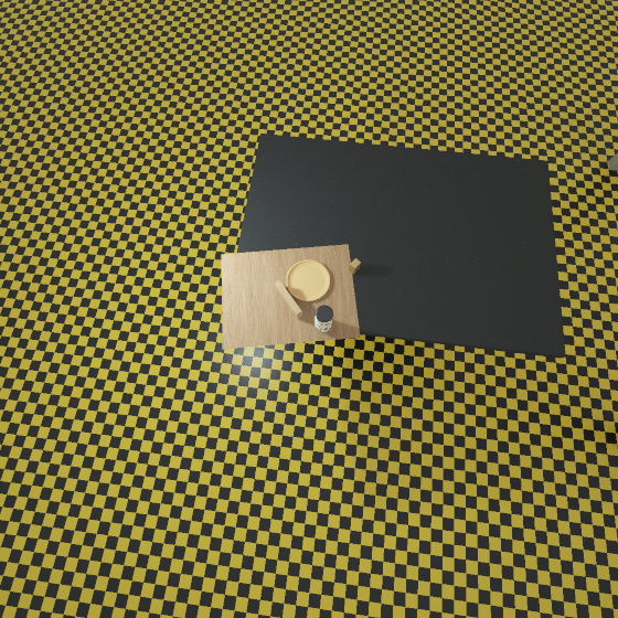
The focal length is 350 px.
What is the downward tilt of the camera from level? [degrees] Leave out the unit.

73

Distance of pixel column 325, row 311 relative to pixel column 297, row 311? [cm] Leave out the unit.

11.7

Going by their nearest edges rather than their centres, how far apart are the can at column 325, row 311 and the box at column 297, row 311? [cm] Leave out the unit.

4.7

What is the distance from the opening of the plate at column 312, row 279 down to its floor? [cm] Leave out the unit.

0.9

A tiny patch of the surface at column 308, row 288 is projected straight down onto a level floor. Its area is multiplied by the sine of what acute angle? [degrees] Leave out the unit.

90

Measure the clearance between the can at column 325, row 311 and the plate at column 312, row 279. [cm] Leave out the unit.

5.9

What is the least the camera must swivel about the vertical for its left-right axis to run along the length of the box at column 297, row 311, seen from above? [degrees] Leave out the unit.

55

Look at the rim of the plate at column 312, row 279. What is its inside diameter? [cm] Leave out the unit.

14.1

